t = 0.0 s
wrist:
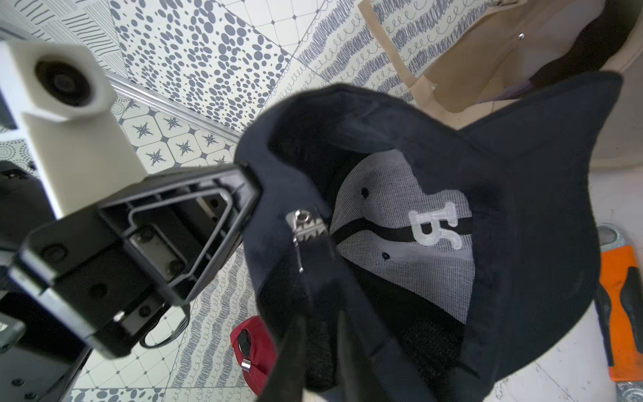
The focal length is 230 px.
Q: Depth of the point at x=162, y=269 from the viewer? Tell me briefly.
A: Looks like 4.6 in.
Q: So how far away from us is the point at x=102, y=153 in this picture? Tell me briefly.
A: Roughly 5.0 in.
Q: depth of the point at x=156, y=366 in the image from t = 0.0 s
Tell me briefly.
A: About 22.7 in from the camera.
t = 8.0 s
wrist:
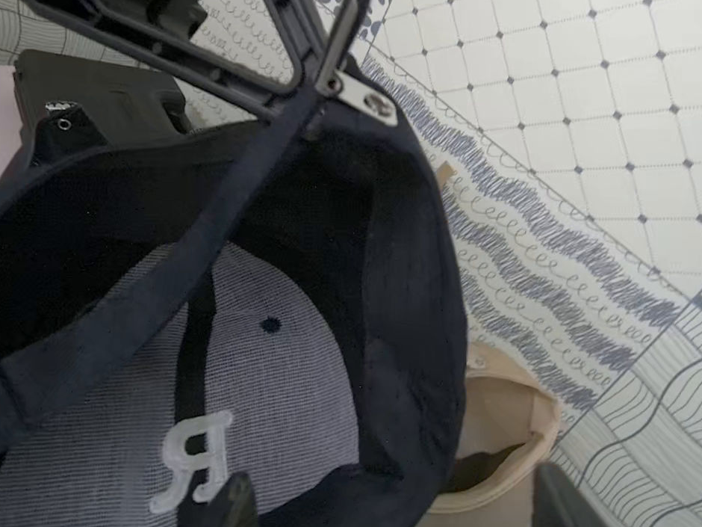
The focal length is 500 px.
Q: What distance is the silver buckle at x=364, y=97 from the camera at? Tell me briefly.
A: Maybe 4.6 in.
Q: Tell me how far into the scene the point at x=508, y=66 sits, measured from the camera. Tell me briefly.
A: Somewhere near 18.6 in.
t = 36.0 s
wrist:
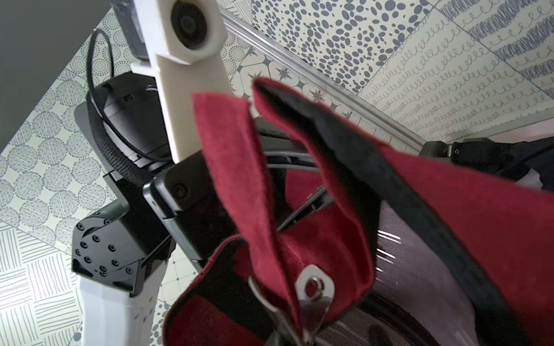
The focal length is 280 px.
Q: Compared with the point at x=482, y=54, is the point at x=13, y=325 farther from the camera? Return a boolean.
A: True
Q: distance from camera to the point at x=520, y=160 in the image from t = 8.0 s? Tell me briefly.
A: I'd say 19.0 in.
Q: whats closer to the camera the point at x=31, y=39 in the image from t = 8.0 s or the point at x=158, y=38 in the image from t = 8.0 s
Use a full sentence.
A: The point at x=158, y=38 in the image from t = 8.0 s is the nearer one.
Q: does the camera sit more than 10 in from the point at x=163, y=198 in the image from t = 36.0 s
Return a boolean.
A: False
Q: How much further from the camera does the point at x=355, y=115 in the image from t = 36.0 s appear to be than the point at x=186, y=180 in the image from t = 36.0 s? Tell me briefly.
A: Depth difference is 26.5 in.
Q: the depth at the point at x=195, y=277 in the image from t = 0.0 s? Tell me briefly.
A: Depth: 4.6 in.
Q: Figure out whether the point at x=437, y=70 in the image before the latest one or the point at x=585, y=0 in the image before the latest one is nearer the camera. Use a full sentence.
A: That's the point at x=585, y=0 in the image before the latest one.
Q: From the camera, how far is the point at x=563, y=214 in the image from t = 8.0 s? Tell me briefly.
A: Roughly 18.3 in.
